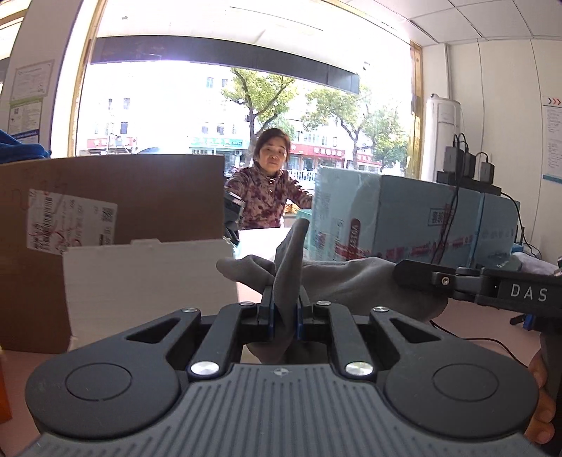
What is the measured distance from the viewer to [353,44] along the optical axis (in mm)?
2886

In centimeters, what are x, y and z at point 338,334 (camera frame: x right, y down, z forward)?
(1.8, 3.3, 7.7)

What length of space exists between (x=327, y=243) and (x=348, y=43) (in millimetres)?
3607

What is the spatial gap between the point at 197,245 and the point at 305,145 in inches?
161.15

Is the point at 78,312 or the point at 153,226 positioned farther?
the point at 153,226

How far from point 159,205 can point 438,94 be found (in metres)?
3.20

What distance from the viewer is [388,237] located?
0.42 metres

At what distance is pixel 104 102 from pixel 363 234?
148.53 inches

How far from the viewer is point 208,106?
11.034 ft

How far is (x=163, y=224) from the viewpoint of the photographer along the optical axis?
0.31 meters

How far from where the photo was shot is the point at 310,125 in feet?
13.31

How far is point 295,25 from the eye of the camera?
2.56 meters

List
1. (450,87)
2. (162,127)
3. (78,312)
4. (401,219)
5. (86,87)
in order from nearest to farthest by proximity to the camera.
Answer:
(78,312) → (401,219) → (86,87) → (450,87) → (162,127)

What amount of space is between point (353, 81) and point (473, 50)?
2.45m

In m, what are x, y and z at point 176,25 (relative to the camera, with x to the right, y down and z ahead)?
(-1.358, -2.625, 2.427)

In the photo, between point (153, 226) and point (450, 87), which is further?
point (450, 87)

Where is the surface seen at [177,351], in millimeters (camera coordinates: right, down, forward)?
(-32, 38, 71)

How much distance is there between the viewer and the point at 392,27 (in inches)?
83.56

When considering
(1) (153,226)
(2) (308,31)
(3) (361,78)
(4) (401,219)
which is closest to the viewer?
(1) (153,226)

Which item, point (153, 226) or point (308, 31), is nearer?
point (153, 226)

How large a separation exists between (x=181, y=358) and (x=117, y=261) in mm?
240

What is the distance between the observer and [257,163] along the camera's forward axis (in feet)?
4.56

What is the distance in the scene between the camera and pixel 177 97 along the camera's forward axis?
10.236 ft
